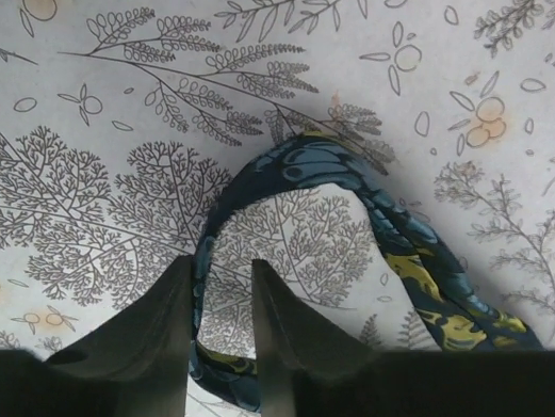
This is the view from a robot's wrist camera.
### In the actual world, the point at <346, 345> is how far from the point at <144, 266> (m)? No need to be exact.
0.11

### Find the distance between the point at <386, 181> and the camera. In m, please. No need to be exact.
0.17

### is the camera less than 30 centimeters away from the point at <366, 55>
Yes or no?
yes

